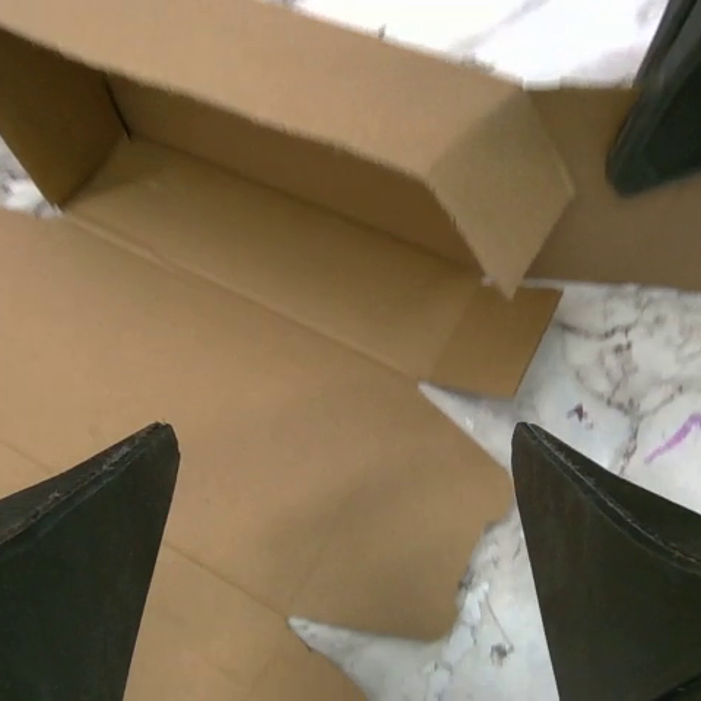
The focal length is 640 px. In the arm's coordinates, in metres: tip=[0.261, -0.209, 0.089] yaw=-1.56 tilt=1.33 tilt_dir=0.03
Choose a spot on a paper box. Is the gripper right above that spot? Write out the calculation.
Paper box: at (300, 175)
Going straight down, the gripper lands at: (363, 506)
Error right in the picture ≈ -0.024 m
Error up in the picture ≈ 0.127 m
Picture right, in the arm's axes = (cos(yaw), sin(yaw)) = (cos(-1.56), sin(-1.56)) = (0.011, -1.000)
Picture up, in the arm's axes = (-sin(yaw), cos(yaw)) = (1.000, 0.011)
Move = error right * picture right + error up * picture up = -0.024 * (0.011, -1.000) + 0.127 * (1.000, 0.011) = (0.127, 0.025) m
Goal = tip + move = (0.261, -0.209) + (0.127, 0.025) = (0.388, -0.184) m
Distance to move = sqrt(0.127^2 + 0.025^2) = 0.129 m
Lined up (within 0.02 m)? 0.129 >= 0.02, so no
